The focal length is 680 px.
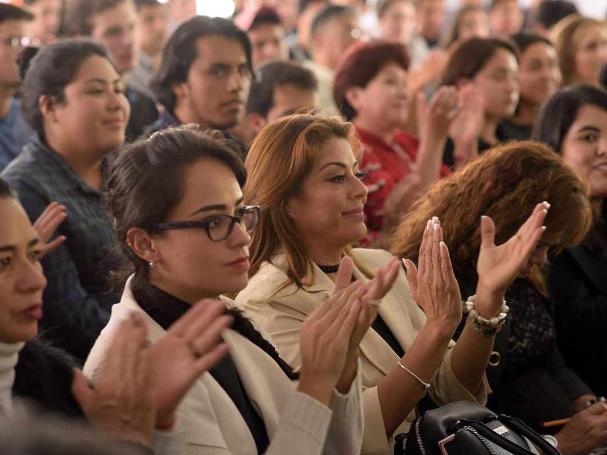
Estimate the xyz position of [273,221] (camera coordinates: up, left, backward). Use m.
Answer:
(0.02, 0.09, -1.91)

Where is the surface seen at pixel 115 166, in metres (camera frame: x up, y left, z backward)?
(0.14, 0.42, -1.51)

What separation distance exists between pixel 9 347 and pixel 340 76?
2.58 metres

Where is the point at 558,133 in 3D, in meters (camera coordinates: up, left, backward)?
(0.40, -1.08, -2.88)

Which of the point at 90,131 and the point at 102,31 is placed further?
the point at 102,31

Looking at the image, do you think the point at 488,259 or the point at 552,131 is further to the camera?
the point at 552,131

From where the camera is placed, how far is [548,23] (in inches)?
249

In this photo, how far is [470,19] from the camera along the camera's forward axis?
5651 mm

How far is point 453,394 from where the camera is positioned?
1.92 meters

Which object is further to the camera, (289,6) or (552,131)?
(289,6)

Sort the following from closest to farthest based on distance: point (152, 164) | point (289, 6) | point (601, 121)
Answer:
point (152, 164) < point (601, 121) < point (289, 6)

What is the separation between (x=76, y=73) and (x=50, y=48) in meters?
0.15

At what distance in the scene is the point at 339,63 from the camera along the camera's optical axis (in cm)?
352

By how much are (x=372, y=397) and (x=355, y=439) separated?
25cm

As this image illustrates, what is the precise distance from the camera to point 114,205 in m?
1.49

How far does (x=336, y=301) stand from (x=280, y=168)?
24.8 inches

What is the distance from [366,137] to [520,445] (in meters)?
1.95

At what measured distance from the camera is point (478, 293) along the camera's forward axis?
74.3 inches

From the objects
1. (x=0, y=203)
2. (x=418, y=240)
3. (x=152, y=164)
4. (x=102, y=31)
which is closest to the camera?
(x=0, y=203)

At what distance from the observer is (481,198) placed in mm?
2183

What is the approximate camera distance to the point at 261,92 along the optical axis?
10.6ft

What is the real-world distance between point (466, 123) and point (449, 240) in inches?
58.4

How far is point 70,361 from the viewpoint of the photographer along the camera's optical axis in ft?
4.45
